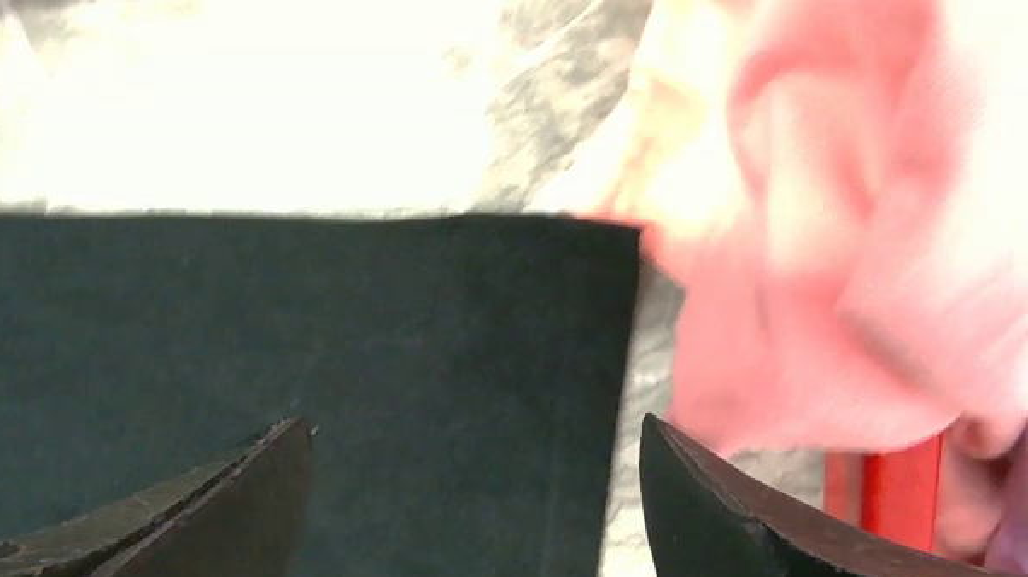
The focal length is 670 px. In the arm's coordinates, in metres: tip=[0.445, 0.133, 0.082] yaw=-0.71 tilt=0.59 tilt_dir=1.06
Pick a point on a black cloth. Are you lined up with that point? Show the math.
Black cloth: pixel (115, 350)
Where the gripper would land: (507, 350)
Error right in the image ~ -0.134 m
Error up in the image ~ -0.005 m
Image right, in the arm's axes = (cos(yaw), sin(yaw)) = (cos(-0.71), sin(-0.71)) = (0.758, -0.652)
Image up, in the arm's axes = (-sin(yaw), cos(yaw)) = (0.652, 0.758)
Move = error right * image right + error up * image up = -0.134 * (0.758, -0.652) + (-0.005) * (0.652, 0.758) = (-0.105, 0.084) m
New position = tip + move = (0.445, 0.133) + (-0.105, 0.084) = (0.340, 0.217) m
Length of the move = sqrt((-0.105)**2 + 0.084**2) = 0.134 m
Lined up (within 0.02 m)? 0.134 >= 0.02, so no
